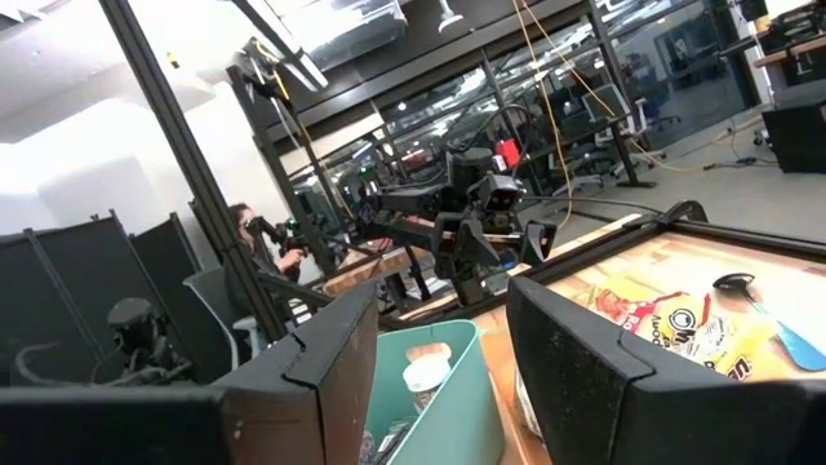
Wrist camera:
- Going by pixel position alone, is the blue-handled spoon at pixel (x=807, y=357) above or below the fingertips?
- below
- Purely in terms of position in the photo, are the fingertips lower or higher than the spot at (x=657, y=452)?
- higher
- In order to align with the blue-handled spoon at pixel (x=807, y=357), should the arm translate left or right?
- right
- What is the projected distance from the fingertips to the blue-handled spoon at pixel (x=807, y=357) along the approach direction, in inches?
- 7.9 in
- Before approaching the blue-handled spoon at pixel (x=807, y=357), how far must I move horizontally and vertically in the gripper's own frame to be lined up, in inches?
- right by 12.9 in, down by 6.7 in
